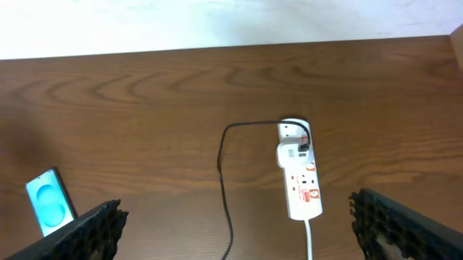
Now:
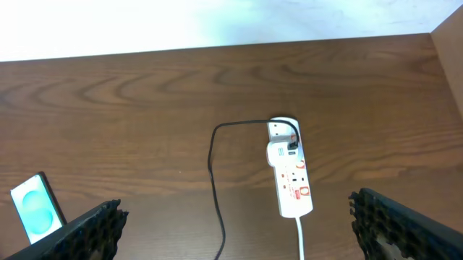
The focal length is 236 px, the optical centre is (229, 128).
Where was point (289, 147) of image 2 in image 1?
[300, 149]
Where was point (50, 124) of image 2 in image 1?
[64, 120]
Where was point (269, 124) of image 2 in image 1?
[280, 125]
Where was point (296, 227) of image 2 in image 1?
[304, 229]
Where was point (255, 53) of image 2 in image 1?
[266, 53]
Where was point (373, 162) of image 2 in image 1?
[386, 166]
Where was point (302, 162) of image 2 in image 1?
[313, 164]
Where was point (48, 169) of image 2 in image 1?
[62, 164]
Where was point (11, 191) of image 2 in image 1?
[27, 184]
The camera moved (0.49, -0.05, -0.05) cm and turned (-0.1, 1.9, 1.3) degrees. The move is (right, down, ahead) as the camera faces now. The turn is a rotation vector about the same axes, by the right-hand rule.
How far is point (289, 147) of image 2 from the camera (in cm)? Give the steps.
Match in image 1: (300, 149)
Lens distortion: small
Corrected for the turn = (300, 149) rotated by (0.1, -1.9, -1.3) degrees = (292, 147)
Shift in x = 292 - 289 = 3 px, too small to triangulate
Estimated depth ≈ 46.0 cm
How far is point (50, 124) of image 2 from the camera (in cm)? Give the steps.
Match in image 1: (64, 120)
Lens distortion: small
Corrected for the turn = (64, 120) rotated by (0.1, -1.9, -1.3) degrees = (52, 123)
Shift in x = 52 - 50 = 2 px, too small to triangulate
Estimated depth ≈ 54.6 cm
